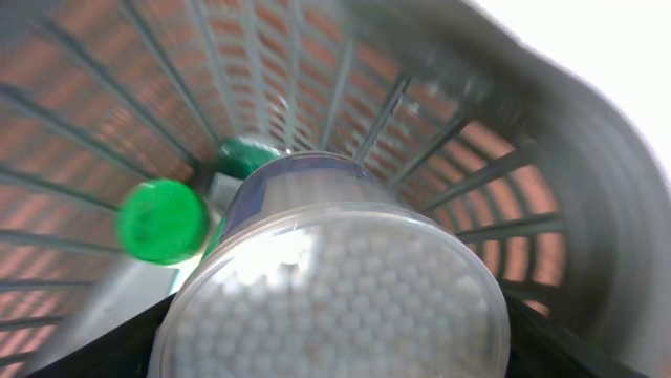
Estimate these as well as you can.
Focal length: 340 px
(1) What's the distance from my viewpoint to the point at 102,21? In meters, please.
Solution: About 0.178 meters from the camera.
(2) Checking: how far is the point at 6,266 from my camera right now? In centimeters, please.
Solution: Estimated at 22.0 centimeters.
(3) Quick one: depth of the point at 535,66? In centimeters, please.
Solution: It's 14.0 centimeters away.
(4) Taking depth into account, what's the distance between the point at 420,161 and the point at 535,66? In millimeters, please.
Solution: My estimate is 97 millimeters.
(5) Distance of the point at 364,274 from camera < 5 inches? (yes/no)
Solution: yes
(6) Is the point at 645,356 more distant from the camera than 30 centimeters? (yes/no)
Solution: no
